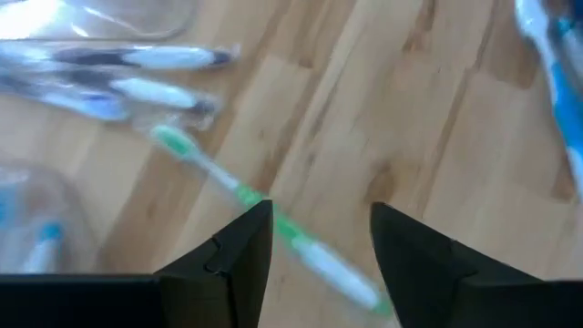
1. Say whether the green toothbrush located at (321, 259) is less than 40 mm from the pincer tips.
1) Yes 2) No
2
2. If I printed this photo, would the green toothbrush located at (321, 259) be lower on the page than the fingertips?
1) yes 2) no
1
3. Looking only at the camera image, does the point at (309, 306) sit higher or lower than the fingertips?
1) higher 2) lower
2
